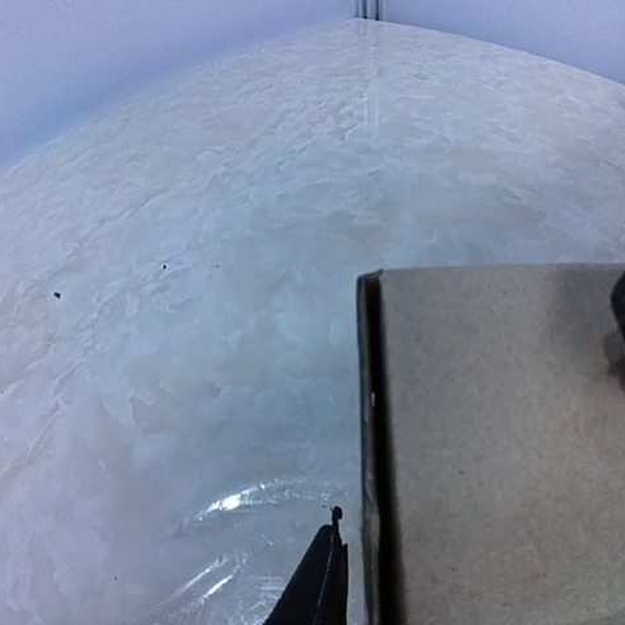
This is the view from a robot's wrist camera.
Input: Exercise: find the lateral displacement from the fingertips to the cardboard seen at 537,494. [millimetres] A rough figure will do. Spell it out.
Output: Right: seventeen millimetres.
Input: Camera-to-cardboard seen at 537,494 range in millimetres? A rough figure will do. Spell it out.
Output: Forty-nine millimetres.
